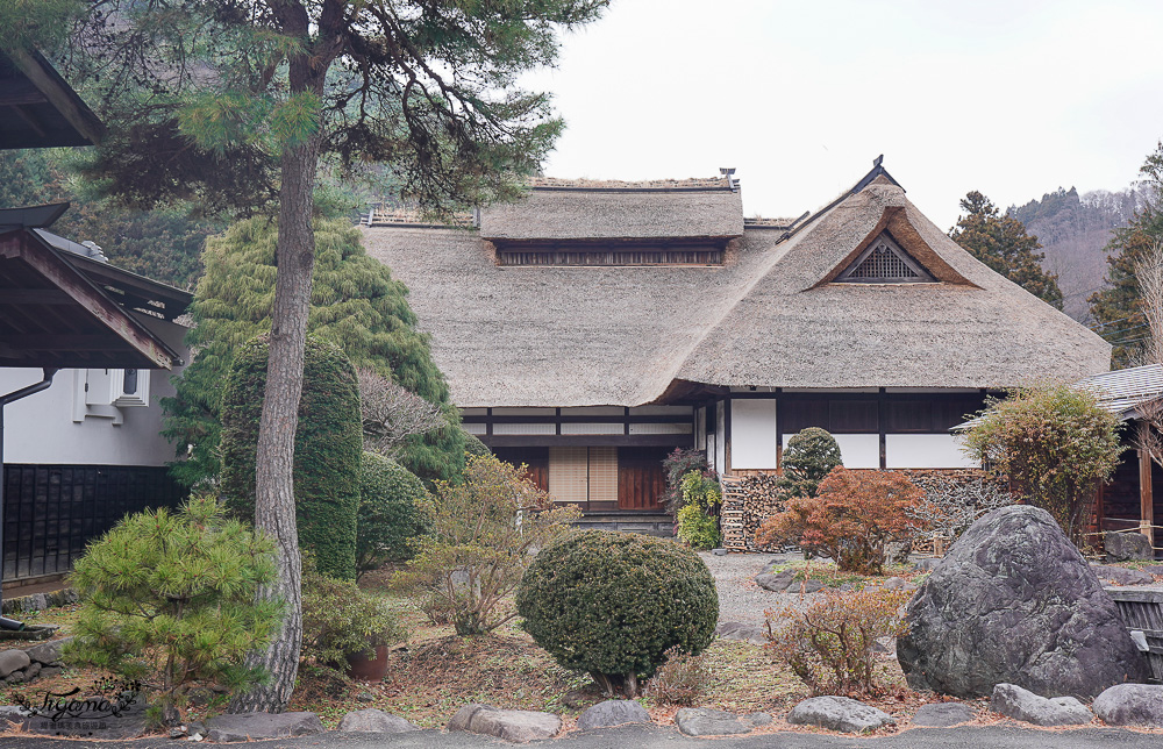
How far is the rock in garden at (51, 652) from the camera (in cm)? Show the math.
Edge pixels: (25, 651), (71, 641)
Actual size ≈ 38.0 cm
Size in the image = √((71 − 25)² + (651 − 641)²) = 47 px
Focal length ≈ 880 px
Distance from the camera = focal length × actual size ÷ size in the image = 880 × 38.0 ÷ 47 = 711.5 cm
